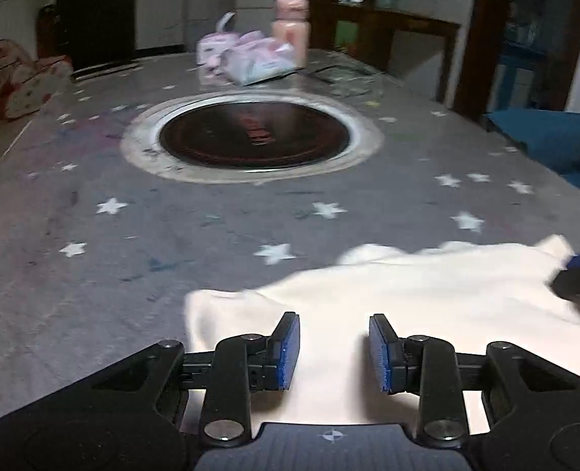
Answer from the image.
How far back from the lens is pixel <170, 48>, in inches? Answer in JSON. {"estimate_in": 161.0}
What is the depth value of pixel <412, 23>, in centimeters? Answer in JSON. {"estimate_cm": 198.0}
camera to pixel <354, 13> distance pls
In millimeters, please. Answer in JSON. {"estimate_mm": 1989}
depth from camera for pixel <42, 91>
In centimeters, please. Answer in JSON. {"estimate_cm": 248.6}
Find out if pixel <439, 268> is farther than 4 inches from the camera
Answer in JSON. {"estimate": true}
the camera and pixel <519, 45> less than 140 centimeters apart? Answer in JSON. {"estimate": false}
